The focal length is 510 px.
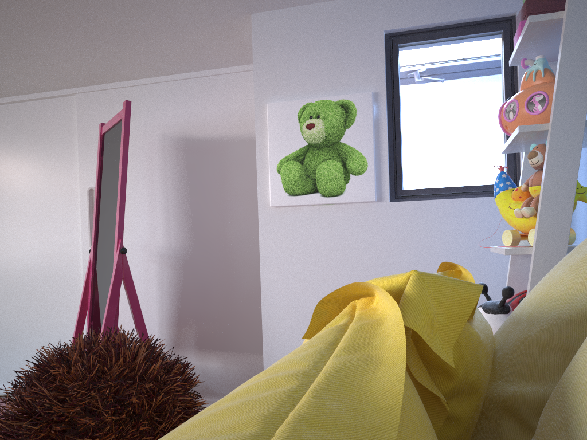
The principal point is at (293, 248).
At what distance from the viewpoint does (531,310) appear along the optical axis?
1.96 feet

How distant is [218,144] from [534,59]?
158 centimetres

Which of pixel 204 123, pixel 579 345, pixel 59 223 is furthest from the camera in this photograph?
pixel 59 223

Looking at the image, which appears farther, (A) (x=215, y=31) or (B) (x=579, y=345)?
(A) (x=215, y=31)

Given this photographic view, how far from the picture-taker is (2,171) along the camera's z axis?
9.95ft

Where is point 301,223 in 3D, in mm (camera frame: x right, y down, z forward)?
(33, -105, 2147)

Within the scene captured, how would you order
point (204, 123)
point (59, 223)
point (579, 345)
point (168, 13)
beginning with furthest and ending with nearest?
point (59, 223) → point (204, 123) → point (168, 13) → point (579, 345)

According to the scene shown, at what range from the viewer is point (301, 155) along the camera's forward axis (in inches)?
83.7

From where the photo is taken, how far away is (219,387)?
105 inches

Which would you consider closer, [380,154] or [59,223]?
[380,154]

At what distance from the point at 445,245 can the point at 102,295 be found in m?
1.54

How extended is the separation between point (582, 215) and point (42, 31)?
2401 millimetres

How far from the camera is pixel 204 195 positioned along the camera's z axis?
2.66 metres

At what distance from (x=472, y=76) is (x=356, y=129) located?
1.63 feet

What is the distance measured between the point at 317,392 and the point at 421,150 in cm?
191

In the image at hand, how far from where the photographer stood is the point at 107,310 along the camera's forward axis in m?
2.09

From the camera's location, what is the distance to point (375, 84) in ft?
6.74

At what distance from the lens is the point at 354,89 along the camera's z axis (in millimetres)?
2076

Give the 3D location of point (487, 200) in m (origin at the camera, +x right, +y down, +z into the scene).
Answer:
(0.74, -0.18, 1.95)

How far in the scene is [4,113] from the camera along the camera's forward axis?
302 centimetres

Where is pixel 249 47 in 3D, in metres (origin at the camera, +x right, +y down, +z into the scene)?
(-0.21, -0.96, 2.43)

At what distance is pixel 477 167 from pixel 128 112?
4.82 feet
